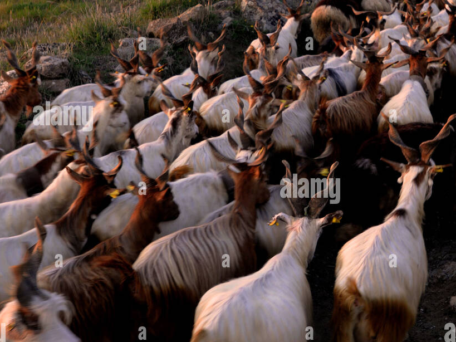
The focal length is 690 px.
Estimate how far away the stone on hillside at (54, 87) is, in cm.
791.0
